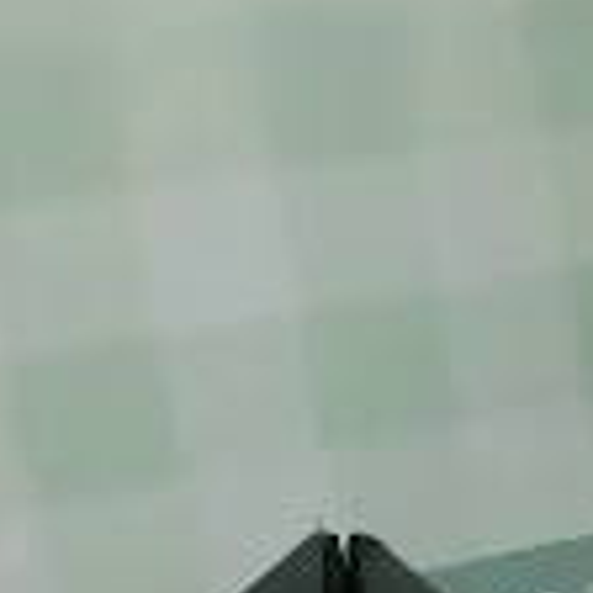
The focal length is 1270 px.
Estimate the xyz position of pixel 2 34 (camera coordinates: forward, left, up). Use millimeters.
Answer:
(335, 75, 67)

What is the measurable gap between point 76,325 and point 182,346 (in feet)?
0.092

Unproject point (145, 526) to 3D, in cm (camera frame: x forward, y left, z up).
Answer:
(33.8, 4.0, -6.1)

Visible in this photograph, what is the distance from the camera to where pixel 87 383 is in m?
0.337

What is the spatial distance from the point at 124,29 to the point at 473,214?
0.107 meters

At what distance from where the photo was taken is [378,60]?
0.356 metres

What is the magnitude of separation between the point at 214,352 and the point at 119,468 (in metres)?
0.040

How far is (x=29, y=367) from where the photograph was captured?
1.097ft

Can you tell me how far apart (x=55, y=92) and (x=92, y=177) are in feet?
0.077

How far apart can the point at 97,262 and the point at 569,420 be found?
0.140m

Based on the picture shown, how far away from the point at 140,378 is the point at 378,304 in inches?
2.70

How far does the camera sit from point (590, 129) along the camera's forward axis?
36.9 centimetres

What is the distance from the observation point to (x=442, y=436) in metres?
0.356

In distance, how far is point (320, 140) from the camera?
35.2 centimetres

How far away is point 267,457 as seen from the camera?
0.345 meters

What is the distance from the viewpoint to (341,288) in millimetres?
352

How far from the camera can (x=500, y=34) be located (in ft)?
1.194

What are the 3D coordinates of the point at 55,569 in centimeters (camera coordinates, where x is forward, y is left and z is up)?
(33.3, 6.3, -7.2)
